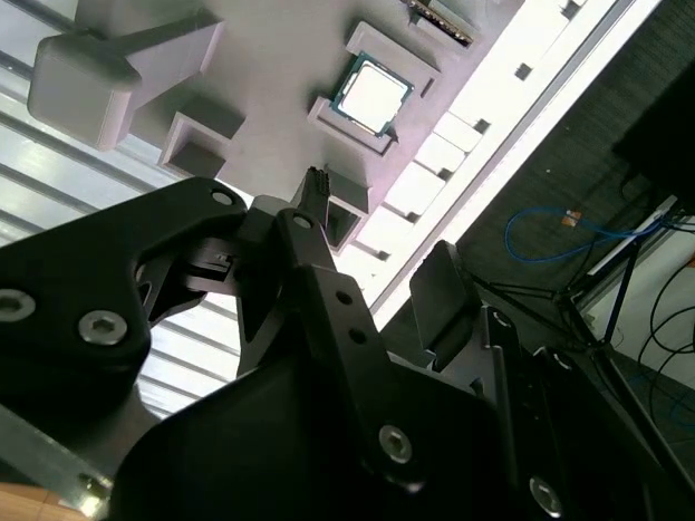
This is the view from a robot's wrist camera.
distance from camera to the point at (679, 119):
43.8 inches
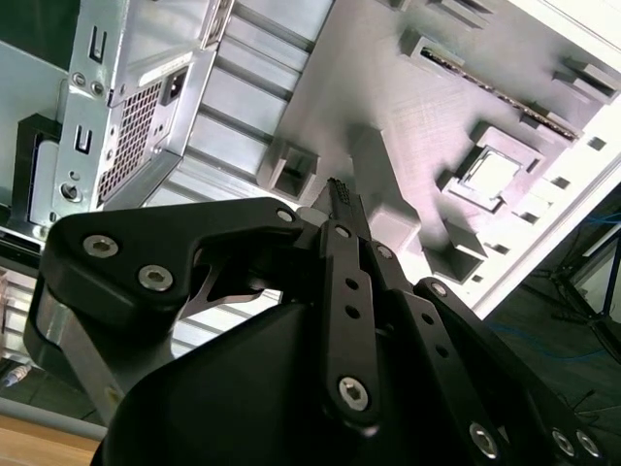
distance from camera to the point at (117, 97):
5.7 inches
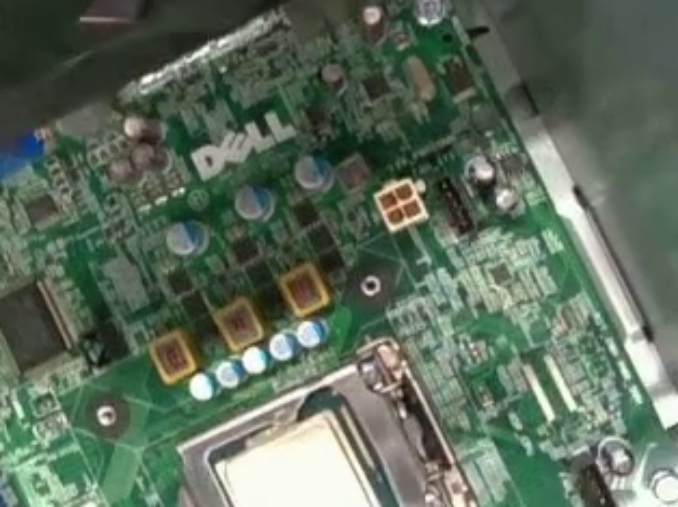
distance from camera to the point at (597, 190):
7.9 inches
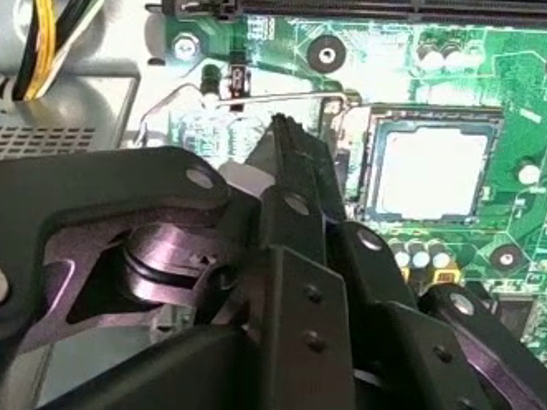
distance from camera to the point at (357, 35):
7.9 inches
